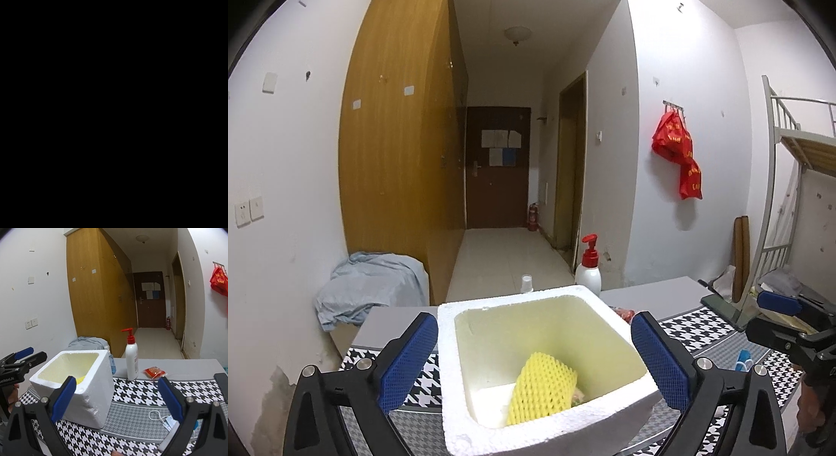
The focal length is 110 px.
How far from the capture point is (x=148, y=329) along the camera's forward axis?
11.780 feet

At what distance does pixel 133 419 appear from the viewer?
239 millimetres

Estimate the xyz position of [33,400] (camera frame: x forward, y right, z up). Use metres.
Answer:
(0.315, -0.351, -0.245)

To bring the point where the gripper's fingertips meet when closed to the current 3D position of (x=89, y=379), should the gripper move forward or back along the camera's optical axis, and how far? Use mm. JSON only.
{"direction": "forward", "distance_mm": 70}

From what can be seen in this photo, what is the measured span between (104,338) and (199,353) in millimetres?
1372

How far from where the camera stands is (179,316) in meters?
2.277

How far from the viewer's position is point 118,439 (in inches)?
7.28

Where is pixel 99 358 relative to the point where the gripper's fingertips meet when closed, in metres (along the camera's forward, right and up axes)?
(0.147, -0.040, 0.002)

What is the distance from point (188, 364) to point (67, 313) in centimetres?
162.4

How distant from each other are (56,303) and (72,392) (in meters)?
1.526

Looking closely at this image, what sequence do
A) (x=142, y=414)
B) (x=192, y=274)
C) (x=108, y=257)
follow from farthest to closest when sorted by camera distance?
(x=108, y=257)
(x=192, y=274)
(x=142, y=414)

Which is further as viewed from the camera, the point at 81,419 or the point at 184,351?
the point at 184,351

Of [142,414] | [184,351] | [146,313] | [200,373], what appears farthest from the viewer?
[146,313]

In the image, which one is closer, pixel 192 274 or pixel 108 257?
pixel 192 274

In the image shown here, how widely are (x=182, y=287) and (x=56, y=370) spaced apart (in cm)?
279.9

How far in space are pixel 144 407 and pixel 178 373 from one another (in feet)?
0.718

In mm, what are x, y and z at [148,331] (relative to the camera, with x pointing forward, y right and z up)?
(3379, 1115, 341)

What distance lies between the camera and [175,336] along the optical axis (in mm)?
2603

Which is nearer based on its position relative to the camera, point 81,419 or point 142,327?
point 81,419

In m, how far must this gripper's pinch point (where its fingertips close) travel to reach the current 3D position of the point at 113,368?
0.339

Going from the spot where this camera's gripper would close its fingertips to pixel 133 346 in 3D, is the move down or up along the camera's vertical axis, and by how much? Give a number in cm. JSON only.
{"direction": "up", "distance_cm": 2.8}

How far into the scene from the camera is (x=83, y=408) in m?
0.181

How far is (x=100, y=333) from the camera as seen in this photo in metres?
1.591

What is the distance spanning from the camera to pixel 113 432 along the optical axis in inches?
8.17

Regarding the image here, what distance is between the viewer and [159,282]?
3007mm

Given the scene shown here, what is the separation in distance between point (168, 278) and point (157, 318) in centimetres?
152.7

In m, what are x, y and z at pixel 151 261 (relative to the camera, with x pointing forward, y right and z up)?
(2.793, 1.258, 2.816)
